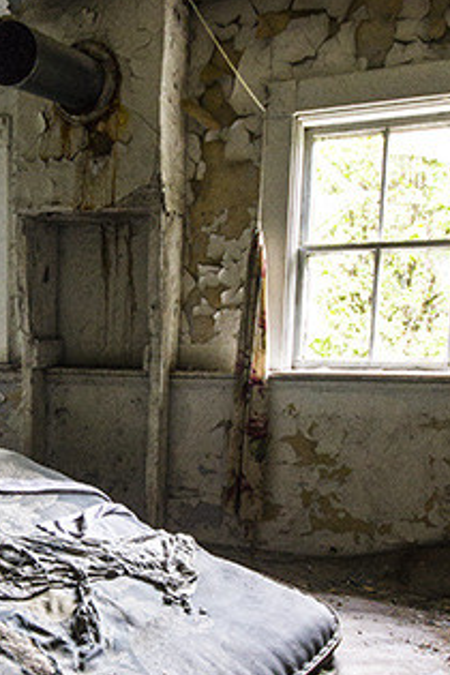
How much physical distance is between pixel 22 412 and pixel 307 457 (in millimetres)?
1671

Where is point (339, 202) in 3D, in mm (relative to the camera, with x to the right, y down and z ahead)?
(568, -679, 4223)

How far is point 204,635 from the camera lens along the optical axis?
200 centimetres

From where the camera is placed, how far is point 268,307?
421 centimetres

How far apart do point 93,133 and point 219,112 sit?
2.32 ft

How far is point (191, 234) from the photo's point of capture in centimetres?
434

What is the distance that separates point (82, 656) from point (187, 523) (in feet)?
8.16

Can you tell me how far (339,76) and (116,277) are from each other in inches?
60.7

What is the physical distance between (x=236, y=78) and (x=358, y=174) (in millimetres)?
848

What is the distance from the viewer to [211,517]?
13.5ft

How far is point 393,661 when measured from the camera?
250 centimetres

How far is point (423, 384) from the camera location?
12.8 feet

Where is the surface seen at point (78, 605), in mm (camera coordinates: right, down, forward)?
(-400, 737, 1893)

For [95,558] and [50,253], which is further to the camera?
[50,253]

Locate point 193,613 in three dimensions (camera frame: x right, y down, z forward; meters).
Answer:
(-0.09, 0.83, 2.12)

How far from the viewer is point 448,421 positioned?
153 inches

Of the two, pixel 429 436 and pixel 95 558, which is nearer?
pixel 95 558

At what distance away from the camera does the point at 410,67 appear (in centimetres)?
409

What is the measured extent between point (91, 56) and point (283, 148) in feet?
3.72

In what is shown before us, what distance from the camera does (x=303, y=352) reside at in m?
4.22
